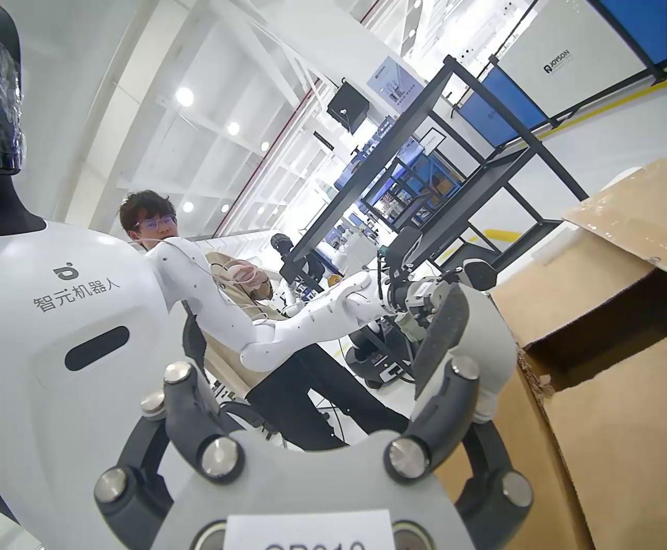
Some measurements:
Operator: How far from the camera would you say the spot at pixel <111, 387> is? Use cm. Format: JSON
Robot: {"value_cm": 26.3}
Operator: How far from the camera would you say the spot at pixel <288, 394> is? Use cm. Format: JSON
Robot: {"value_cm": 89.5}
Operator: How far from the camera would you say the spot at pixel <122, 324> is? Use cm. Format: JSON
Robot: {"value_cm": 28.7}
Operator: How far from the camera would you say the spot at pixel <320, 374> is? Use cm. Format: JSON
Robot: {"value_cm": 95.7}
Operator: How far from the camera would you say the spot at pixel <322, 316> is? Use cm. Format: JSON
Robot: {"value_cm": 57.4}
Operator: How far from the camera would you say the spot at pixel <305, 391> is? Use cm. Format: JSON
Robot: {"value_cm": 92.9}
